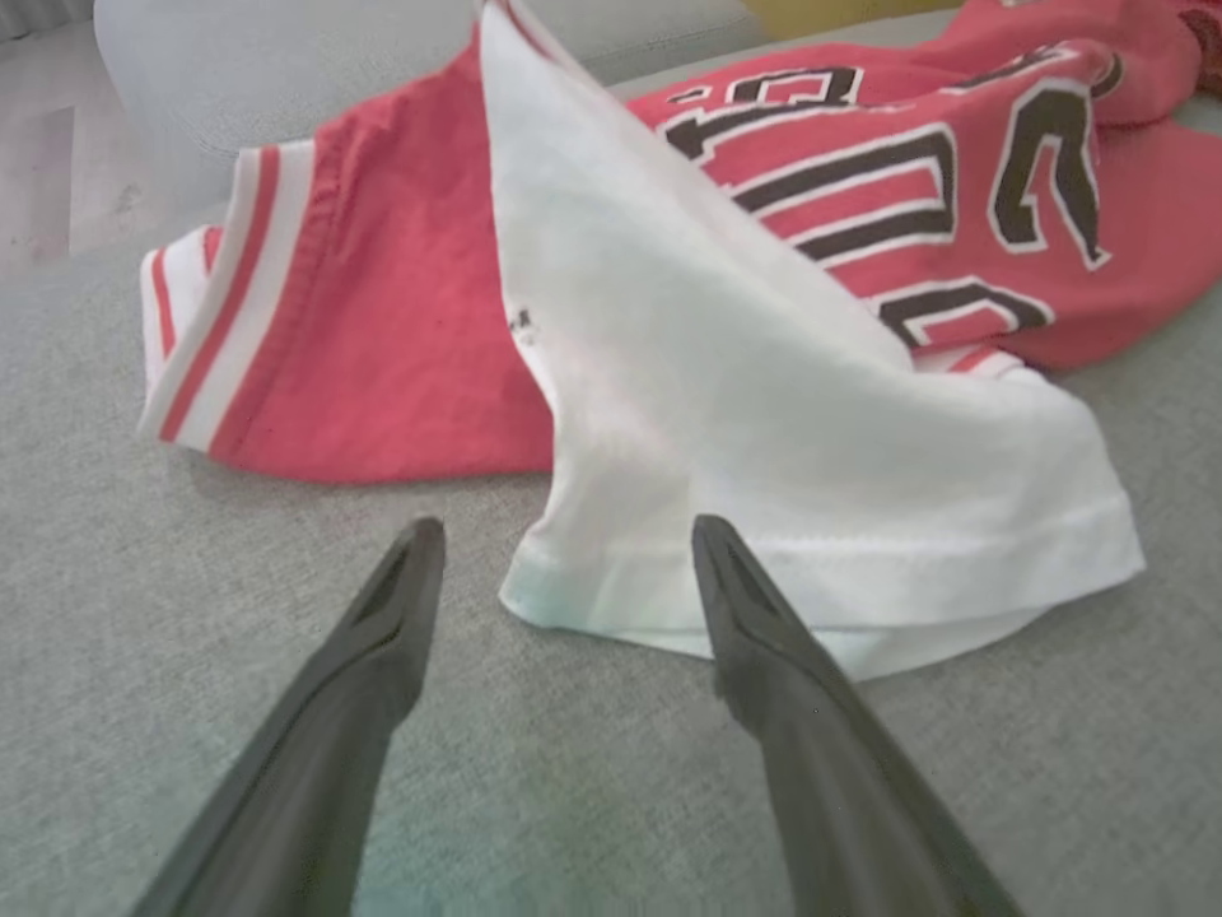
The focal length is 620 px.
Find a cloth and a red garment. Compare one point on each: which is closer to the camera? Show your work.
Cloth: at (918, 494), depth ~ 11.2 cm
Red garment: at (1049, 214), depth ~ 15.1 cm
Depths: 11.2 < 15.1
Closer to the camera: cloth
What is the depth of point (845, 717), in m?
0.067
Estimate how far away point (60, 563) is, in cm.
13.6
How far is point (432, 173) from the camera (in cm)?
13.4
